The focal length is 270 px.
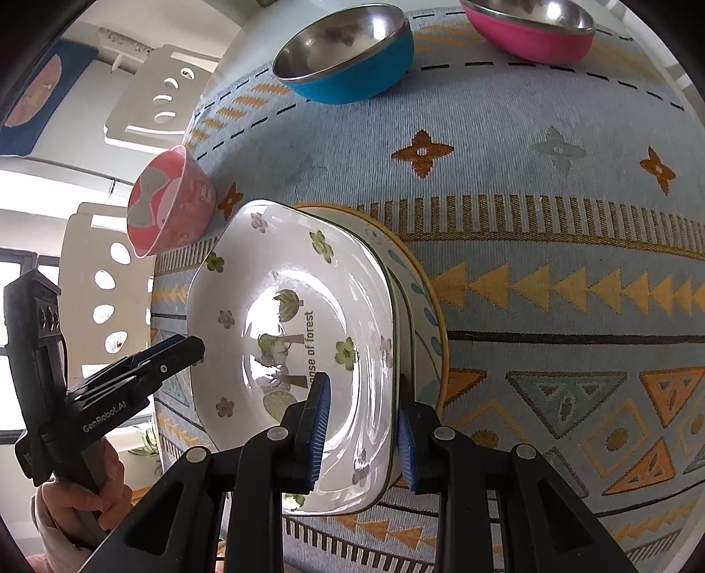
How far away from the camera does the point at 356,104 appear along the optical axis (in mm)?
183

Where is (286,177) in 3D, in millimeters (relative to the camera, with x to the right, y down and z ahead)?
(-59, -115, 210)

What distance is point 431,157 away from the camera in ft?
0.511

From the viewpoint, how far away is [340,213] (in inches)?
5.75

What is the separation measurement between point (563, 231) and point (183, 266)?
36.3 cm

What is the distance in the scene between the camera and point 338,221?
0.144 metres

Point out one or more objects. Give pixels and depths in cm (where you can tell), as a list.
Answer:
- magenta steel bowl [528,22]
- white flowered plate [273,318]: 17.0 cm
- pink cartoon bowl [167,203]: 27.0 cm
- blue patterned cloth [550,185]: 12.1 cm
- blue steel bowl [347,57]

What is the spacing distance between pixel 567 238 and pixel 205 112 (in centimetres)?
50.2

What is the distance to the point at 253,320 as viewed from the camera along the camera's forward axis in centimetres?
17.9

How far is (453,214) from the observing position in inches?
5.91

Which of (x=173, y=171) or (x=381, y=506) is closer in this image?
(x=381, y=506)

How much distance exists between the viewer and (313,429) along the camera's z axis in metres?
0.081

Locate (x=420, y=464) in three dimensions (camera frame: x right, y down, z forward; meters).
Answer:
(0.019, 0.045, 0.069)

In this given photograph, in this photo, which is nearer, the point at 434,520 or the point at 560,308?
the point at 560,308

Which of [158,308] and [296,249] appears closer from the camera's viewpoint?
[296,249]

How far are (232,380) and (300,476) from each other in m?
0.139

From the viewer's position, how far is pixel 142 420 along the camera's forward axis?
3.750 feet

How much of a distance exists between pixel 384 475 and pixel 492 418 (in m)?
0.081
